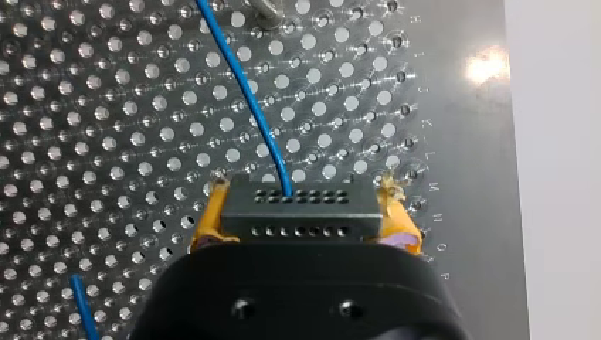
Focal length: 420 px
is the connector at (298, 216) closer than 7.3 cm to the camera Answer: no
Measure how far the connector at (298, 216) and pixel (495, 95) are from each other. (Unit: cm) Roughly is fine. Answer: roughly 19 cm
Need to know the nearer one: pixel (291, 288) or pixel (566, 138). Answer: pixel (291, 288)
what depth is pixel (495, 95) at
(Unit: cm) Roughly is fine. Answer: roughly 25 cm
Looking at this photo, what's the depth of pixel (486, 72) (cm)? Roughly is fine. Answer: roughly 25 cm
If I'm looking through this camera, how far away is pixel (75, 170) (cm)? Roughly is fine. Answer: roughly 29 cm
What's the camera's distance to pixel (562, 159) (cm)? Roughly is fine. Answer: roughly 26 cm
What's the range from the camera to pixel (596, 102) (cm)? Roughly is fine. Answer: roughly 25 cm
